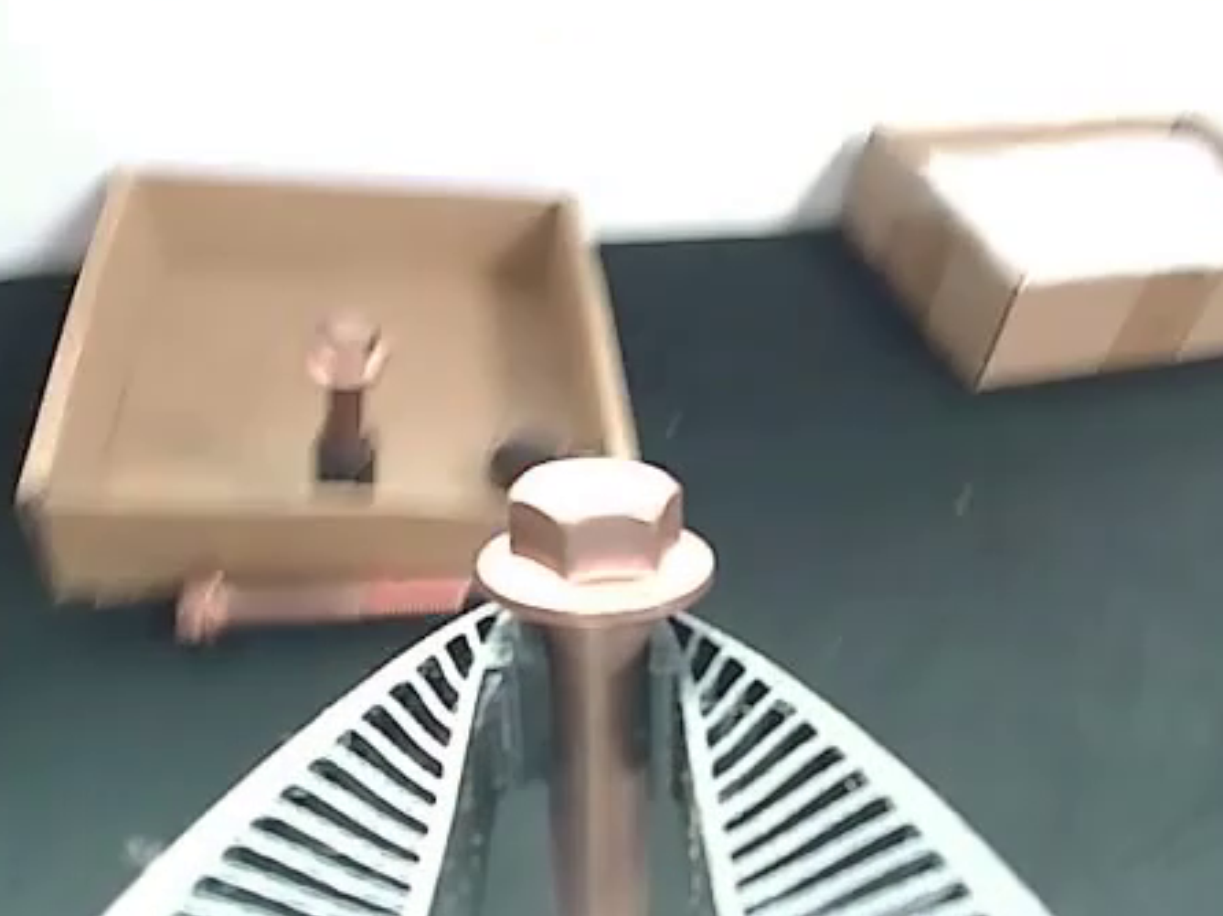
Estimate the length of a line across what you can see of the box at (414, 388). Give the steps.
Real span ≈ 20.8 cm
Endpoints: (47, 388), (623, 388)
Span in pixels = 623 - 47 = 576 px
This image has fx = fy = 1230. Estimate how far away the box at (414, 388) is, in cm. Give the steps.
Distance = focal length · real span / span in pixels = 1230 · 20.8 / 576 = 44.4 cm
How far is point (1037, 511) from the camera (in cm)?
53.4
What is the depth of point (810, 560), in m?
0.49
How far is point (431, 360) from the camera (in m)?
0.56
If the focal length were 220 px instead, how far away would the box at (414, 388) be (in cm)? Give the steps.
Distance = focal length · real span / span in pixels = 220 · 20.8 / 576 = 7.9 cm
